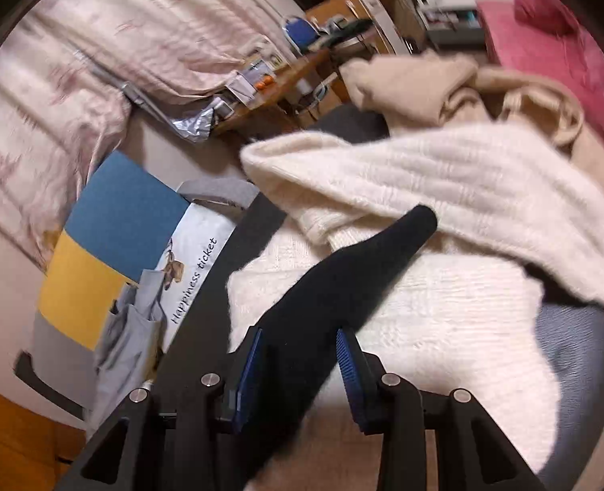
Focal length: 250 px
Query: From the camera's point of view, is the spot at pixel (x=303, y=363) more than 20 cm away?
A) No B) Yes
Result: A
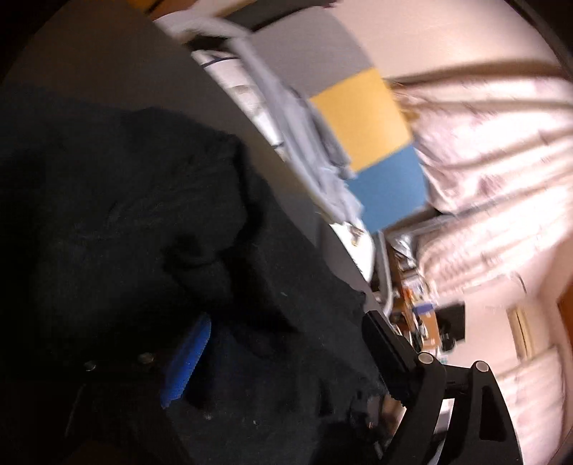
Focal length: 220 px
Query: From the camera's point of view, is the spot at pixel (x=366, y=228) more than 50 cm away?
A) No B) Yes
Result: B
